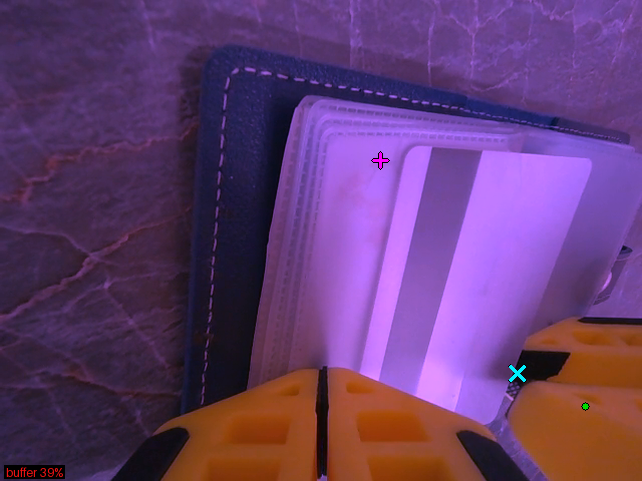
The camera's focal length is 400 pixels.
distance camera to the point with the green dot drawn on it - 9 centimeters
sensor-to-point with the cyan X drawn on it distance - 12 centimeters
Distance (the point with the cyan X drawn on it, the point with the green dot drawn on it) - 3 centimeters
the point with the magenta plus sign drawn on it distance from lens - 8 centimeters
